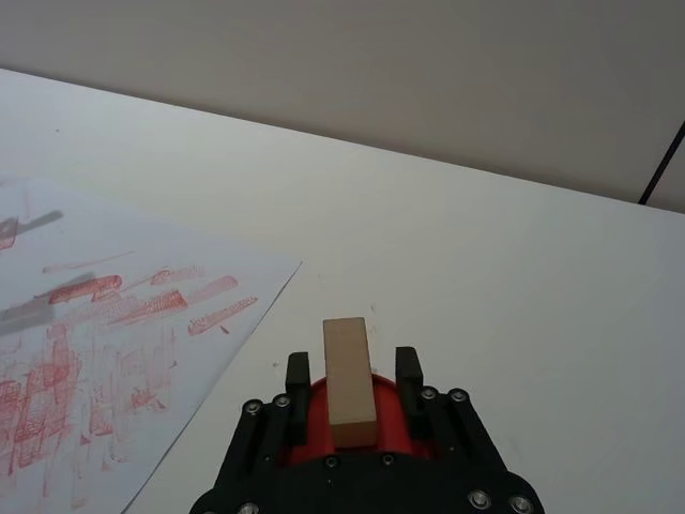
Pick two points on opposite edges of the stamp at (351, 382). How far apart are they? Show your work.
True size ≈ 1.6 cm
Edges: (327, 385), (371, 380)
Size in the image = √((371 - 327)² + (385 - 380)²) = 44 px
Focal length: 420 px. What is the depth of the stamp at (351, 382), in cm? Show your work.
Distance from the camera = focal length × true size / size in the image = 420 × 1.6 / 44 = 15.3 cm
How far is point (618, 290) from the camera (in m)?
0.255
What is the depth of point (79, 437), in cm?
19.5
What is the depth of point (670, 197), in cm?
29.5
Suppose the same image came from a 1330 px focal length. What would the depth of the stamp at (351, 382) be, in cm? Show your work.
Distance from the camera = focal length × true size / size in the image = 1330 × 1.6 / 44 = 48.4 cm
